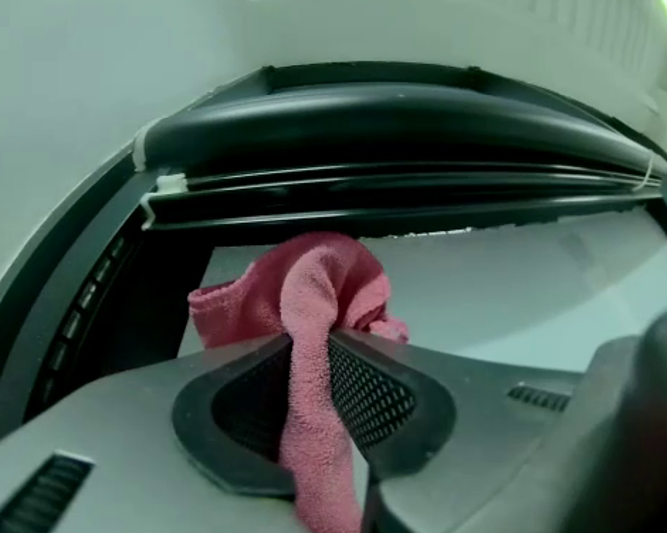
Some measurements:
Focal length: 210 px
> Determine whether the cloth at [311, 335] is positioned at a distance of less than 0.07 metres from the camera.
no
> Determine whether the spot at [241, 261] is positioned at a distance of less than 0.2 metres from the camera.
yes
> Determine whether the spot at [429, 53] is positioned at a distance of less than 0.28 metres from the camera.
no
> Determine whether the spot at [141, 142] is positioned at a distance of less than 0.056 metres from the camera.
no
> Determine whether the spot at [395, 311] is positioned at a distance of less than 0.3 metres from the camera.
yes
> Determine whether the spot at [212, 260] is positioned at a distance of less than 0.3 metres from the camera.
yes
